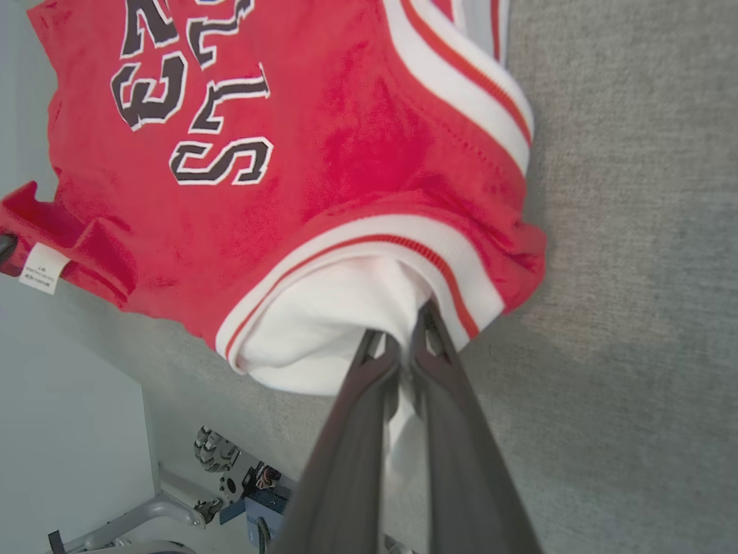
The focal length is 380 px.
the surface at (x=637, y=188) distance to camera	0.10 m
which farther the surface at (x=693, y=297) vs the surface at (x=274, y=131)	the surface at (x=274, y=131)
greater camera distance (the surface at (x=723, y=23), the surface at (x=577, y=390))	the surface at (x=577, y=390)
